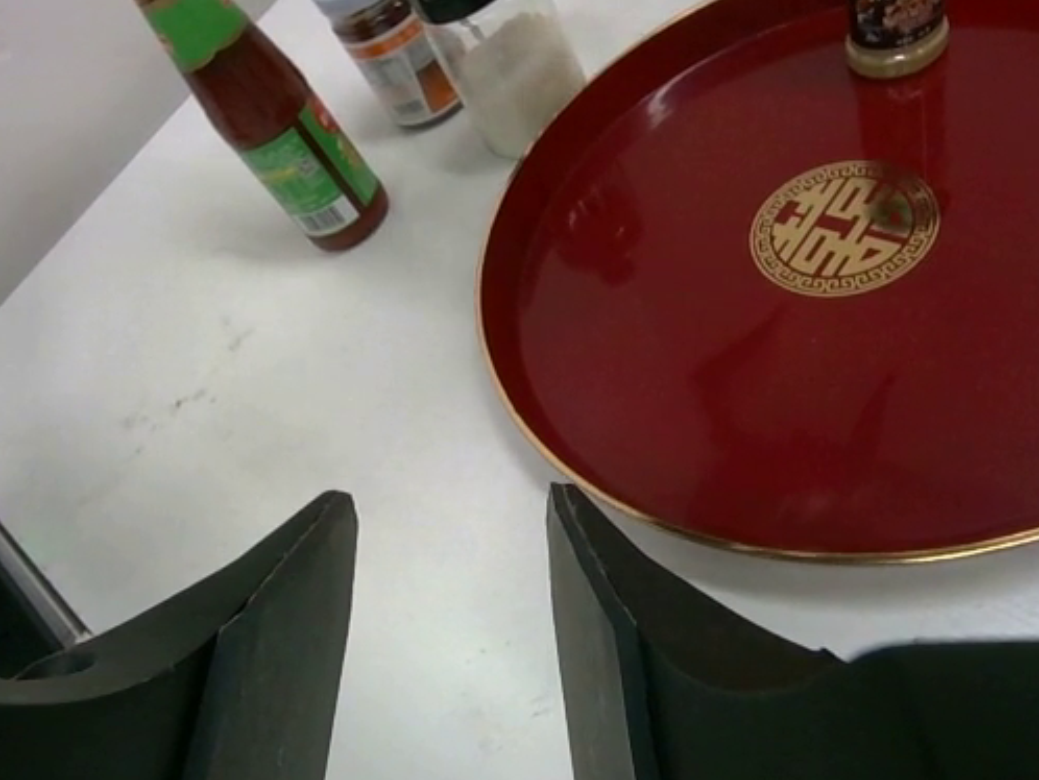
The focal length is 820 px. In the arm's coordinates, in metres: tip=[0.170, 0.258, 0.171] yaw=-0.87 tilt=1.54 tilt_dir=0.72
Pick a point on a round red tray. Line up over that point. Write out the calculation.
Round red tray: pixel (810, 309)
Going straight down, the gripper lands at: (674, 725)
Gap right in the picture ~ 0.077 m
Gap up in the picture ~ 0.141 m
Picture right, in the arm's axes = (cos(yaw), sin(yaw)) = (cos(-0.87), sin(-0.87)) = (0.645, -0.764)
Picture up, in the arm's axes = (-sin(yaw), cos(yaw)) = (0.764, 0.645)
Move = gap right * picture right + gap up * picture up = 0.077 * (0.645, -0.764) + 0.141 * (0.764, 0.645) = (0.157, 0.032) m
New position = tip + move = (0.170, 0.258) + (0.157, 0.032) = (0.327, 0.290) m
Length of the move = sqrt(0.157**2 + 0.032**2) = 0.160 m
Already lined up (within 0.02 m)? 0.160 >= 0.02, so no
